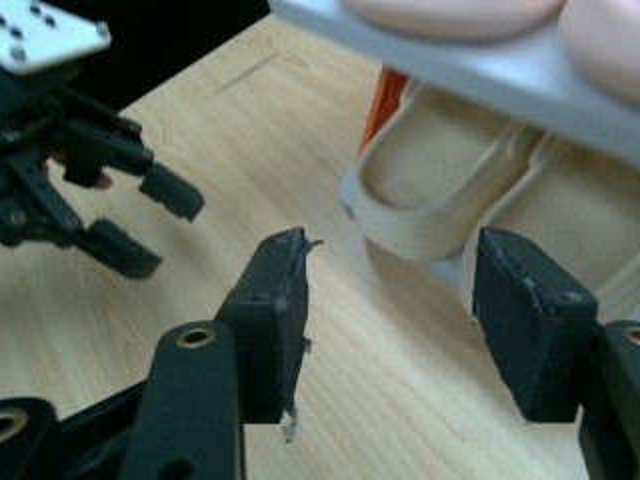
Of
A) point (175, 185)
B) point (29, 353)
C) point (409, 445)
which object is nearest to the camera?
point (409, 445)

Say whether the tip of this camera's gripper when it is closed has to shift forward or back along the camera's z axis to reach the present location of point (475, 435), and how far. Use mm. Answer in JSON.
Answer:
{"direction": "forward", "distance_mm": 121}

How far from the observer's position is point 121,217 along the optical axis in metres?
0.40

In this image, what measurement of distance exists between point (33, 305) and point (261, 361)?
0.37 metres

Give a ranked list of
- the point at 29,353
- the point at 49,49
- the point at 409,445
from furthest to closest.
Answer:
the point at 29,353, the point at 409,445, the point at 49,49

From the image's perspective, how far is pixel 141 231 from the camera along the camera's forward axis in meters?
0.39

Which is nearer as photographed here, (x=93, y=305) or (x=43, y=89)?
(x=43, y=89)

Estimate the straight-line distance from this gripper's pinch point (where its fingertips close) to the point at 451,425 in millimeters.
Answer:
169

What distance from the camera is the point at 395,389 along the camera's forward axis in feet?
0.84

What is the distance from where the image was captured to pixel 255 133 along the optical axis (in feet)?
1.37

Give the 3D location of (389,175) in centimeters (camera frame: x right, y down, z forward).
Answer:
(4.6, -4.3, 28.3)

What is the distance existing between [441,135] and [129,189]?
0.29 metres

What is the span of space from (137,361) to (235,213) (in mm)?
133

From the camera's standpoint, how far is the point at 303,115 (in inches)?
16.21

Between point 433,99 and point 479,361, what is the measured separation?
6.70 inches

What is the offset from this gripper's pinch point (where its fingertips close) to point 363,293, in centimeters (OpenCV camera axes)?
(1.1, 3.0, 18.5)

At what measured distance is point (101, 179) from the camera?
293 mm

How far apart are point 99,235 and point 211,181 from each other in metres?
0.17

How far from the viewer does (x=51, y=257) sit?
39.8 cm

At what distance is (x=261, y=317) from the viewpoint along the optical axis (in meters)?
0.07

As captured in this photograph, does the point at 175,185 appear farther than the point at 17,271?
No

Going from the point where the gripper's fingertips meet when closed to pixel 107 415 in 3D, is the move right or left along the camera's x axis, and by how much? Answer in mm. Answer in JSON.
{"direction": "left", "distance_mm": 49}

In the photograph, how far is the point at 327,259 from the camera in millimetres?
319

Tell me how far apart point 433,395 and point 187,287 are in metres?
0.20

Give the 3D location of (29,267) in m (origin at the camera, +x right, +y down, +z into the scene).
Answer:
(-0.251, 0.023, 0.398)

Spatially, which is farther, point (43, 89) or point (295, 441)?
point (295, 441)

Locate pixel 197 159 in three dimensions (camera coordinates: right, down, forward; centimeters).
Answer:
(-11.4, -7.6, 41.7)
